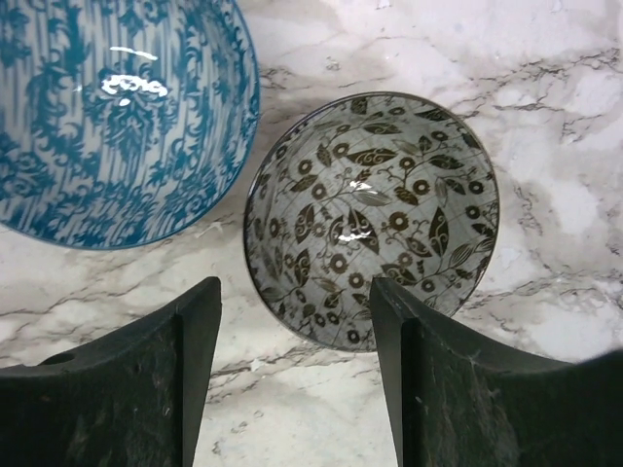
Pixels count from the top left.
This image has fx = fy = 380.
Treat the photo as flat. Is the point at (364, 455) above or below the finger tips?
In the photo, the point at (364, 455) is below the finger tips.

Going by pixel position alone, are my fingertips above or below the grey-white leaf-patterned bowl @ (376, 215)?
The fingertips appear below the grey-white leaf-patterned bowl @ (376, 215) in the image.

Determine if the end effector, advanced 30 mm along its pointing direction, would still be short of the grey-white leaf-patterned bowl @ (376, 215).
yes

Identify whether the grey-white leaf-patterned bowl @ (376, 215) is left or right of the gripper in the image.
Looks like right.

